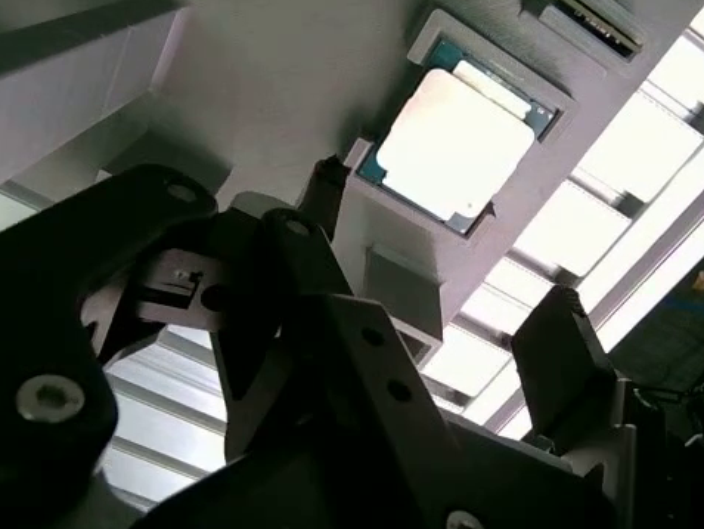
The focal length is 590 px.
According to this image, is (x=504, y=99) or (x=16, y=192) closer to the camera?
(x=504, y=99)

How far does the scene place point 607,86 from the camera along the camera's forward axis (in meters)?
0.195

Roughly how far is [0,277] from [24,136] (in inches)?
2.58

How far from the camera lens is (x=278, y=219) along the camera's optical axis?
11.6 cm

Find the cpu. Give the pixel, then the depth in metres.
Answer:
(447, 147), 0.195 metres

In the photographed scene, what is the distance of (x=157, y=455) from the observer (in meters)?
0.318

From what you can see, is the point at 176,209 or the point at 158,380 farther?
the point at 158,380

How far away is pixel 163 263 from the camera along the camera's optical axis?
0.101 metres

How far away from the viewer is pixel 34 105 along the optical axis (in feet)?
0.425

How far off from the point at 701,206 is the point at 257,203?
0.598 ft

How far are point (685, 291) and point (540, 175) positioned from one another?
112.5cm

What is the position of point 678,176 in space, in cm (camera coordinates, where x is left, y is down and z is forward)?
(-12.4, -3.4, 21.5)

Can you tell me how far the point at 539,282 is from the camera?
244mm

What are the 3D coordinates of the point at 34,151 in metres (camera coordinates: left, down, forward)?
(0.073, -0.026, 0.140)

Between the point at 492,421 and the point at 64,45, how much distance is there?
0.238 m

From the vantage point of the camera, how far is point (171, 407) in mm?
296

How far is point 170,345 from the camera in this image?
0.897ft

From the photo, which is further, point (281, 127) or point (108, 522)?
point (281, 127)
